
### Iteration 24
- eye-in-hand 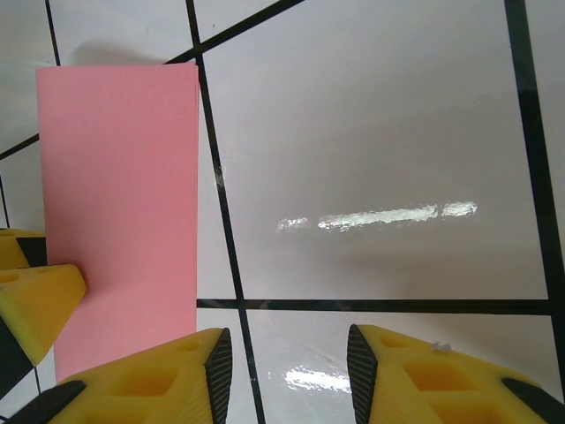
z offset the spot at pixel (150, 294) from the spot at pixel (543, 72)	8.3 centimeters

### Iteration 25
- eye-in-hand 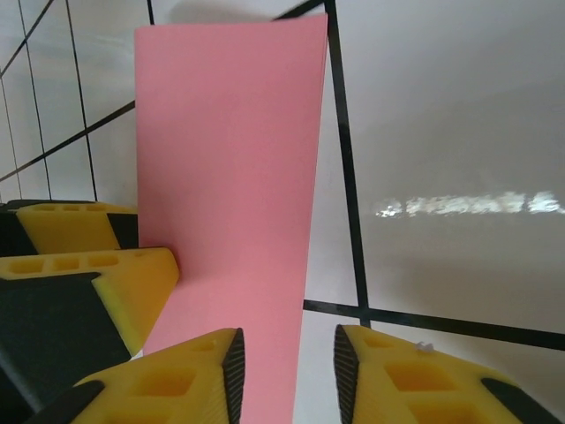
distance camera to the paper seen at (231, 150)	13.6 centimeters
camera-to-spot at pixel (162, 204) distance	15.6 centimeters
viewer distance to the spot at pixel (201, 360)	7.1 centimeters

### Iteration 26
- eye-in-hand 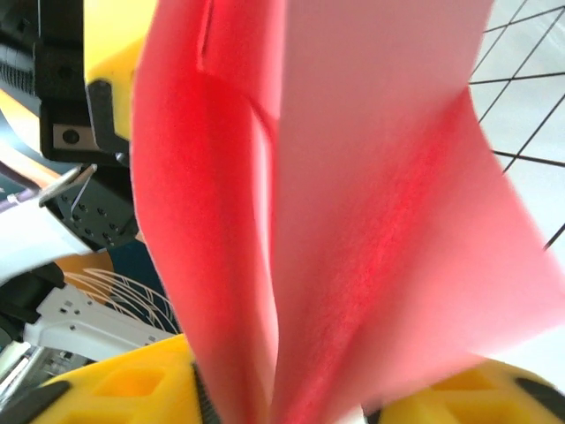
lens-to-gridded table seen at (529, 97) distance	39.3 centimeters
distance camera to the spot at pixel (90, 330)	40.0 centimeters
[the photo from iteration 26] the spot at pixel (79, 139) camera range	14.3 centimeters
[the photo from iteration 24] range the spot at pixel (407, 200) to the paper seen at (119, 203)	13.1 centimeters
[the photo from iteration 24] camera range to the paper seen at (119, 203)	16.5 centimeters
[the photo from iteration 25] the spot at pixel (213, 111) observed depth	13.7 centimeters
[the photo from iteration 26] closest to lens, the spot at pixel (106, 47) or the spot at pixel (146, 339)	the spot at pixel (106, 47)
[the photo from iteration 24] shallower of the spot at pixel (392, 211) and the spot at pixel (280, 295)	the spot at pixel (392, 211)
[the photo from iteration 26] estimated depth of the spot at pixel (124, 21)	7.8 centimeters
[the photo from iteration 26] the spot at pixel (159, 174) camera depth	6.5 centimeters
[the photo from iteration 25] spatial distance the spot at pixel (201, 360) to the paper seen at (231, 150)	8.5 centimeters
